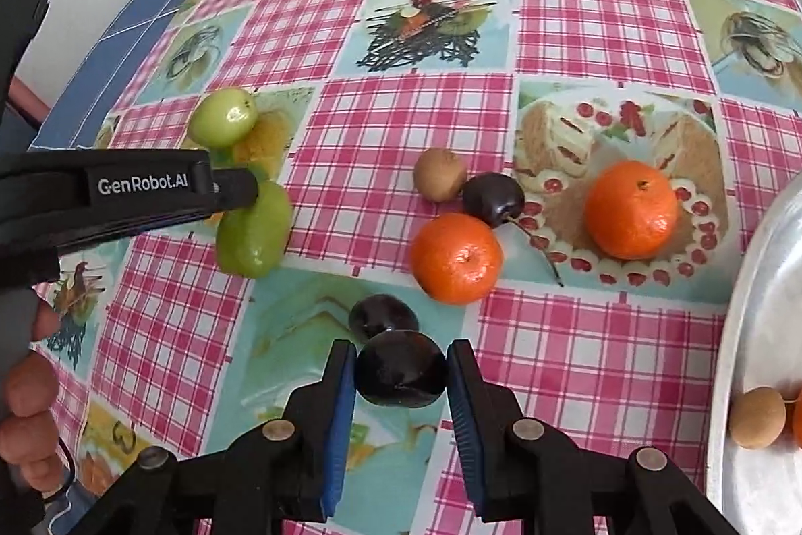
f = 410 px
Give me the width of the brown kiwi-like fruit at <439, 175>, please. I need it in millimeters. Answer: Best guess: 24 millimeters.
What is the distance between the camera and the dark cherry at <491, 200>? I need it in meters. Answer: It's 0.168 meters away.
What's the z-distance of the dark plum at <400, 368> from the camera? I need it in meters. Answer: 0.110 meters.
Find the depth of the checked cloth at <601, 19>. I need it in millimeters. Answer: The checked cloth at <601, 19> sits about 210 millimeters away.
